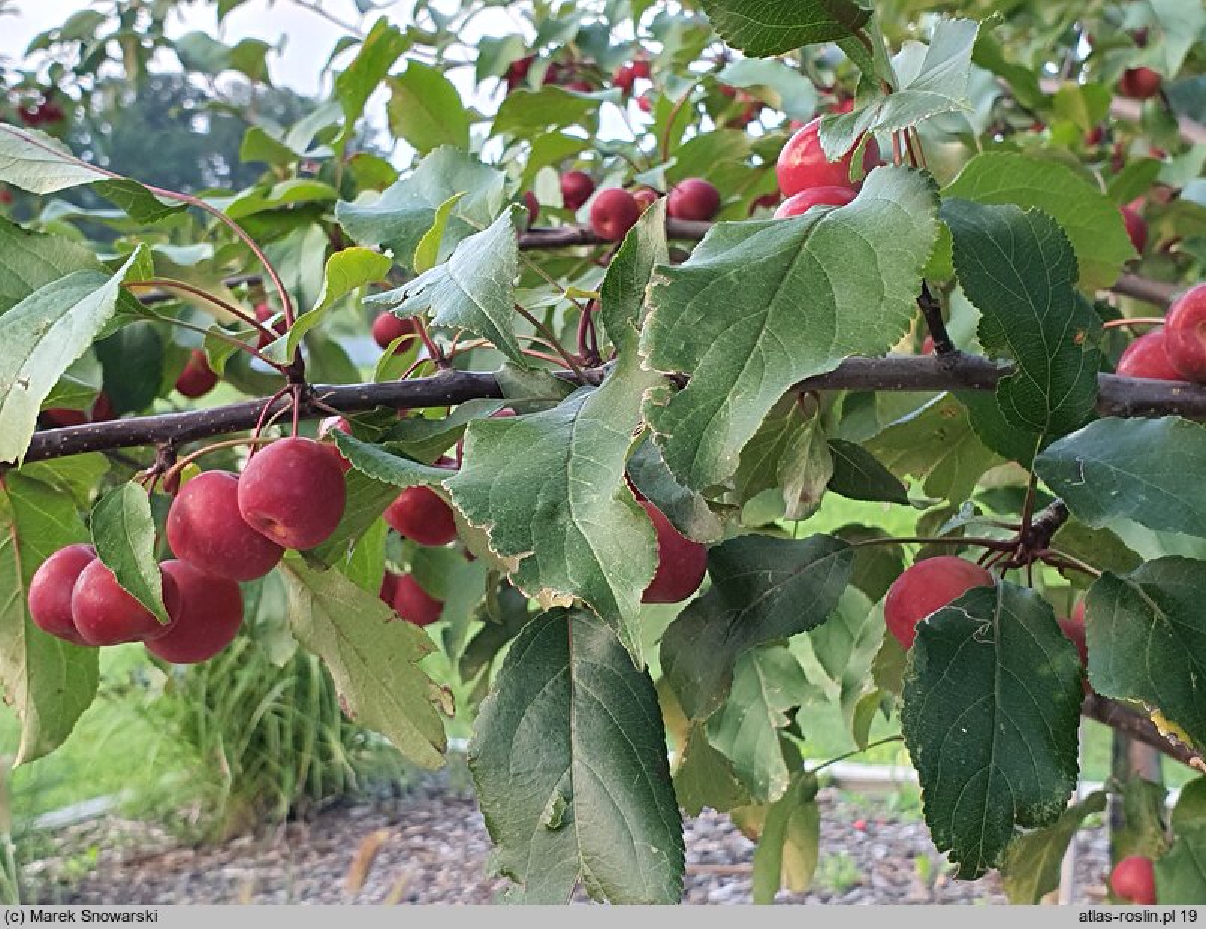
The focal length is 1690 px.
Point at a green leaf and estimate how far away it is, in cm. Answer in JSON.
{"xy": [772, 320], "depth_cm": 30.1}
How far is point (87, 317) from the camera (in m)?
0.344
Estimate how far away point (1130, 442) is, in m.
0.361
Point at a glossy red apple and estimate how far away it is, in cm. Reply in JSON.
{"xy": [217, 530], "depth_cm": 38.6}
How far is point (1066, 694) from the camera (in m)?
0.351
